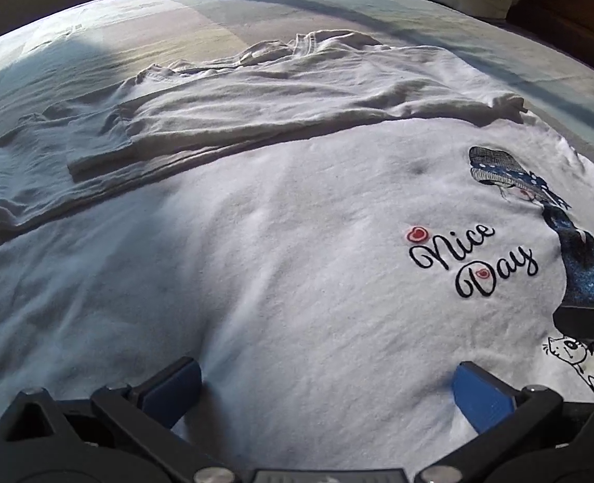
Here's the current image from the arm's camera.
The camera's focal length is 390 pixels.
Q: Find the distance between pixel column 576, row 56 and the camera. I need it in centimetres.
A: 63.7 cm
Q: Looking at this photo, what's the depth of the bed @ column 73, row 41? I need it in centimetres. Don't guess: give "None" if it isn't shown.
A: 52.9 cm
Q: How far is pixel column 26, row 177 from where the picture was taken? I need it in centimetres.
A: 24.0 cm
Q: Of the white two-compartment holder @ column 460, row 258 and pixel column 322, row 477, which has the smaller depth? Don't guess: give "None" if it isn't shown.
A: None
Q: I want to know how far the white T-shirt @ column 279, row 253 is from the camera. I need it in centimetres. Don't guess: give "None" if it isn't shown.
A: 19.1 cm
